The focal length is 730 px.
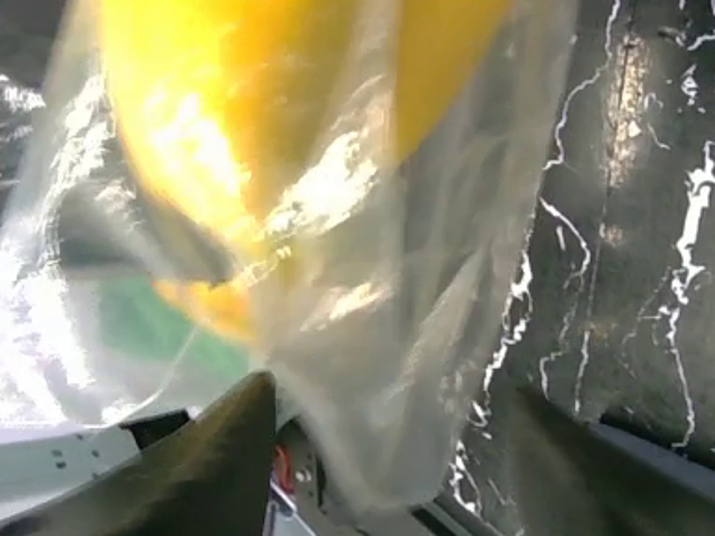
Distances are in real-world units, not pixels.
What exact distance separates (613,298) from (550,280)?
0.124 feet

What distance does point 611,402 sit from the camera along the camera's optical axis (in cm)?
33.7

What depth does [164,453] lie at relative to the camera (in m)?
0.10

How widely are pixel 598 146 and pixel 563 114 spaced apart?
2.4cm

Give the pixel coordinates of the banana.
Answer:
(278, 8)

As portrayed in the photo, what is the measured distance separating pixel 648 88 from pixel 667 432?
14.9cm

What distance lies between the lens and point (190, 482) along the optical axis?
0.09 m

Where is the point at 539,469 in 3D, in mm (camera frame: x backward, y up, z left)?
(-119, -34, -30)

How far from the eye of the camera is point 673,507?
79mm

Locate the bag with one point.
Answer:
(408, 270)

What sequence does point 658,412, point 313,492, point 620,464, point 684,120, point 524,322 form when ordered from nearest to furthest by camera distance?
point 620,464, point 684,120, point 658,412, point 524,322, point 313,492

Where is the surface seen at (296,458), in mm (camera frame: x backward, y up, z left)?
(-655, -172, 54)

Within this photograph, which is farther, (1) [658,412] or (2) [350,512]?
(2) [350,512]

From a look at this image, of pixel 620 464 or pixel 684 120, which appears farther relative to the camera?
pixel 684 120

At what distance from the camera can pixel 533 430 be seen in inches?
4.91

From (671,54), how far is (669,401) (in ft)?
0.47

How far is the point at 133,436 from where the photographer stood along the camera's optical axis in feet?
2.00

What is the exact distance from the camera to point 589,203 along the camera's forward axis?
1.059ft

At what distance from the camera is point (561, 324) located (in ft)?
1.16
